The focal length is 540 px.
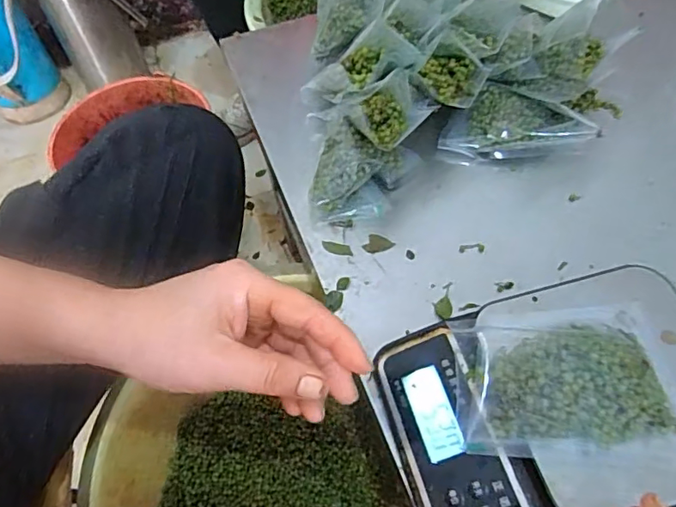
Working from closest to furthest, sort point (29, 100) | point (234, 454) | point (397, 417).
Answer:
point (397, 417)
point (234, 454)
point (29, 100)

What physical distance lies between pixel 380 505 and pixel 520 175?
14.06 inches

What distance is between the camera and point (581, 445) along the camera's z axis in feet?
1.009

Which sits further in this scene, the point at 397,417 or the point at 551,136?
the point at 551,136

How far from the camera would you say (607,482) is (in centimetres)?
30.4

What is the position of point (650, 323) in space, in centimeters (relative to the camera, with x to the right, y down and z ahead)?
(20.9, 4.7, 36.1)

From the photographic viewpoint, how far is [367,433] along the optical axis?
0.577 m

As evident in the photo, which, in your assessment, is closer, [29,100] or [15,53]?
[15,53]

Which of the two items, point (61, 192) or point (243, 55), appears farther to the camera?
point (243, 55)

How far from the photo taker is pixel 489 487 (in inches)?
12.96

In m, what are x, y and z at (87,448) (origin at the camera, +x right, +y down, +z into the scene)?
(-0.233, 0.181, 0.496)

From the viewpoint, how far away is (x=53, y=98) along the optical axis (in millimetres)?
1227

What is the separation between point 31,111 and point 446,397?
3.963 ft

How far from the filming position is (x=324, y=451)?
557mm

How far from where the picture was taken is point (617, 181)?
500 mm

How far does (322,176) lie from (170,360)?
243mm

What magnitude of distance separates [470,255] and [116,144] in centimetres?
33.2

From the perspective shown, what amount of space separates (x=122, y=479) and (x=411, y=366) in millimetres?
317

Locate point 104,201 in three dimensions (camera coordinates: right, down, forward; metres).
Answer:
(-0.211, -0.047, 0.482)

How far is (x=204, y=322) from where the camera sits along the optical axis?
0.281m

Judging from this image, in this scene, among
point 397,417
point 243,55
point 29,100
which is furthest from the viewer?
point 29,100

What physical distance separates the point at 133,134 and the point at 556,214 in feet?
1.279

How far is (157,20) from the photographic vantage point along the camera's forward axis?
126.2 centimetres
